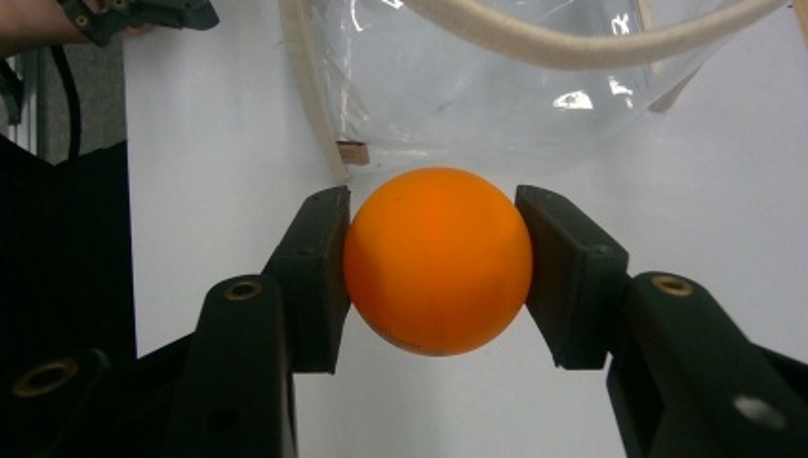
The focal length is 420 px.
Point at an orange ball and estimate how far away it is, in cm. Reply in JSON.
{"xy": [439, 254], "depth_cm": 8.4}
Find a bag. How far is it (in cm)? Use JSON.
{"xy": [439, 79], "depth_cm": 30.1}
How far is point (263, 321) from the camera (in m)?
0.065
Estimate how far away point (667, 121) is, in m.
0.279
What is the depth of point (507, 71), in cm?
29.6
